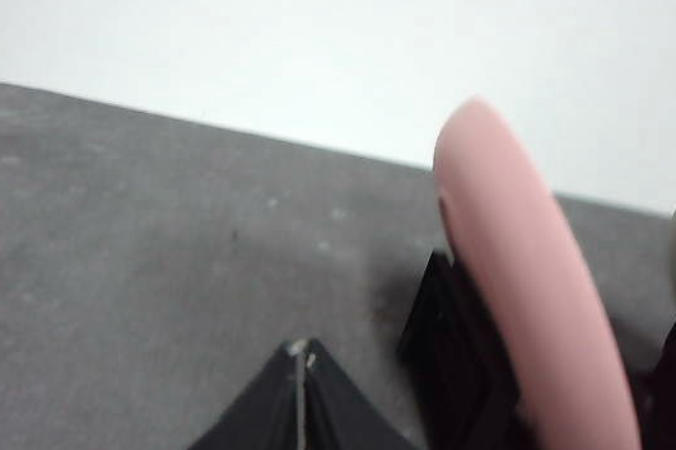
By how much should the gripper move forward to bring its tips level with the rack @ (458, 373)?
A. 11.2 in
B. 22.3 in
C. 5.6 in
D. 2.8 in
C. 5.6 in

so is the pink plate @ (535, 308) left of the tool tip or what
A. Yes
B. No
B. No

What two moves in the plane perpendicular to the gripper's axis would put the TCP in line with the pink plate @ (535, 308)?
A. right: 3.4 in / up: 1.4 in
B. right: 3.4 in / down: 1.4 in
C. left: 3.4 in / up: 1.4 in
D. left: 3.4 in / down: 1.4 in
B. right: 3.4 in / down: 1.4 in

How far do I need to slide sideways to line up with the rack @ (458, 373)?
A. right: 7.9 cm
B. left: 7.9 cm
A. right: 7.9 cm

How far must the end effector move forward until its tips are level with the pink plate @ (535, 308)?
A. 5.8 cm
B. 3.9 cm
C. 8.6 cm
C. 8.6 cm

